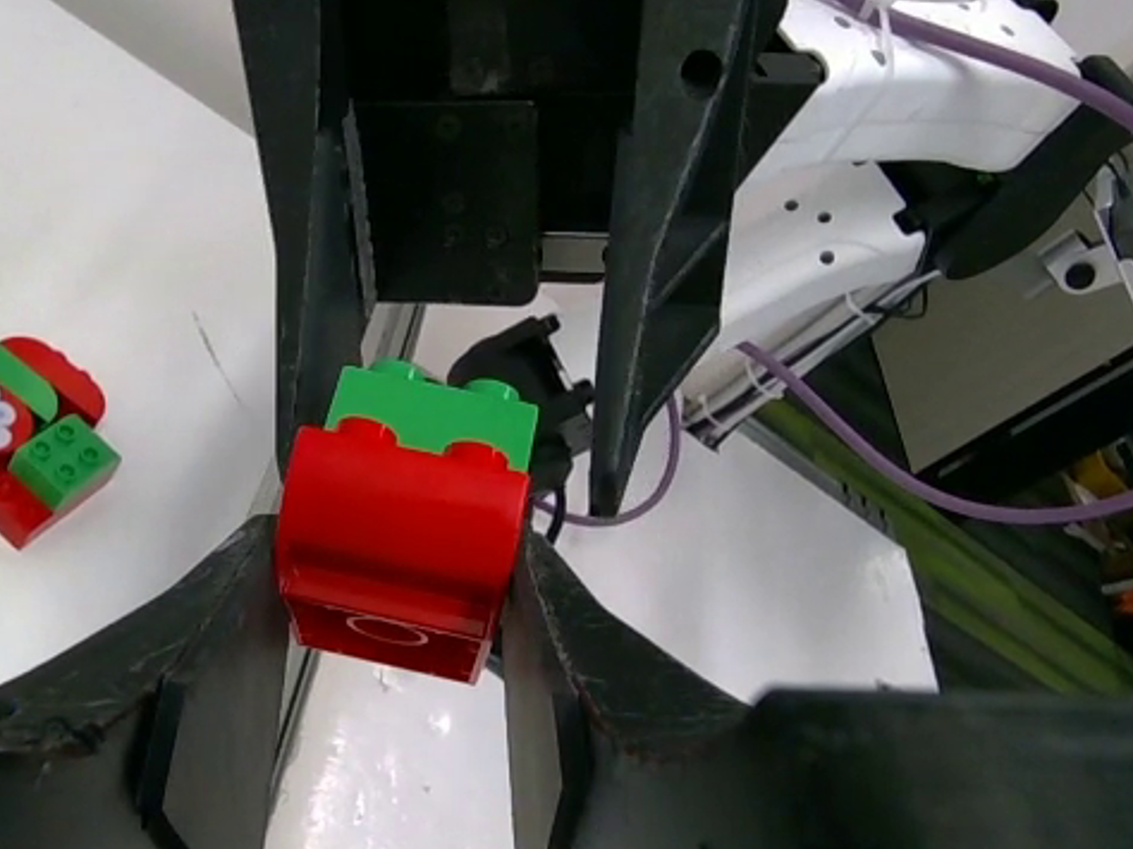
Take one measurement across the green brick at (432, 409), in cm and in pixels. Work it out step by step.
True size ≈ 3.2 cm
Edges: (336, 390), (533, 431)
Size in the image = √((533 − 336)² + (431 − 390)²) = 201 px
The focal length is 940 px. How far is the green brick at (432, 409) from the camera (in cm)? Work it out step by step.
Distance from the camera = focal length × true size ÷ size in the image = 940 × 3.2 ÷ 201 = 15.0 cm
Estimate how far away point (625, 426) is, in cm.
16.4
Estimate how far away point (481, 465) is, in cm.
13.1
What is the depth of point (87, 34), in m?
0.70
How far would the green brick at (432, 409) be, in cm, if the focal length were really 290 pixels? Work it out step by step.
Distance from the camera = focal length × true size ÷ size in the image = 290 × 3.2 ÷ 201 = 4.6 cm
